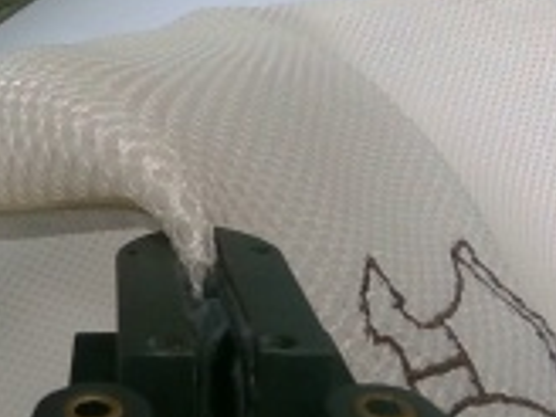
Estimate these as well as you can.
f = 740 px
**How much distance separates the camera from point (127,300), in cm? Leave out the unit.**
9.1

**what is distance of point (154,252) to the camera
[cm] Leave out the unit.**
11.6

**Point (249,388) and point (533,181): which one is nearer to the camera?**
point (249,388)

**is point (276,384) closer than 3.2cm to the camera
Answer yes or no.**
no

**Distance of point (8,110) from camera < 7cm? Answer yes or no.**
no

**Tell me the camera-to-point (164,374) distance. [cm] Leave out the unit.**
7.9

